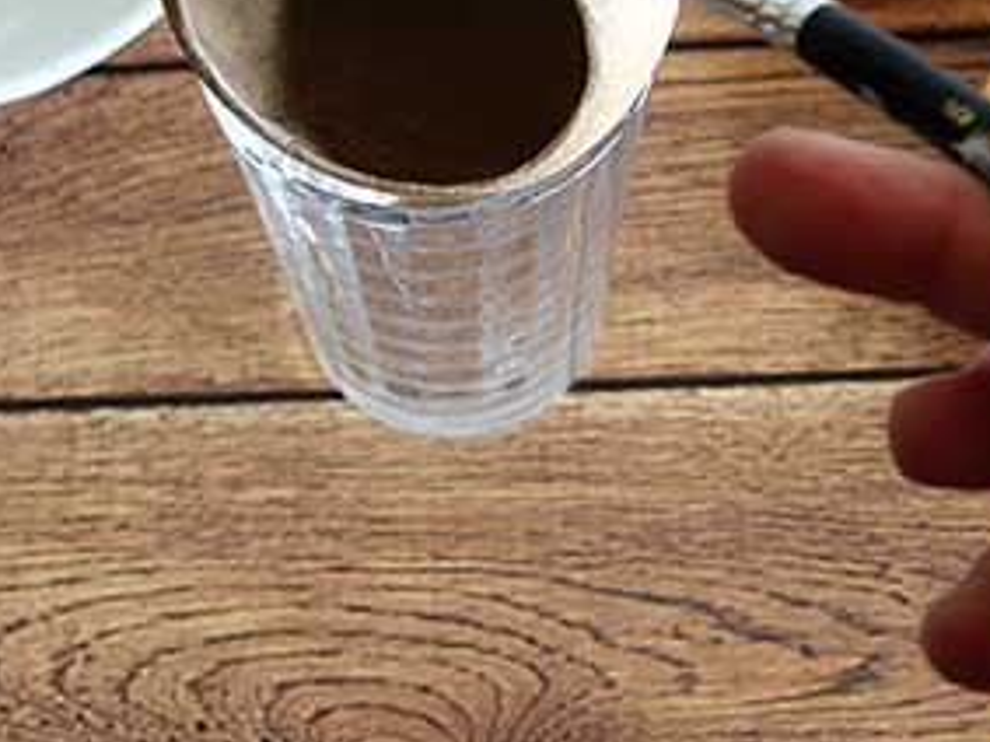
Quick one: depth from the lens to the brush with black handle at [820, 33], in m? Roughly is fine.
Approximately 0.32 meters.

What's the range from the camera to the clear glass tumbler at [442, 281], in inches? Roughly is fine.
Approximately 16 inches.

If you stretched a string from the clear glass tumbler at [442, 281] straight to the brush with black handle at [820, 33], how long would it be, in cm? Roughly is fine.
Approximately 10 centimeters.

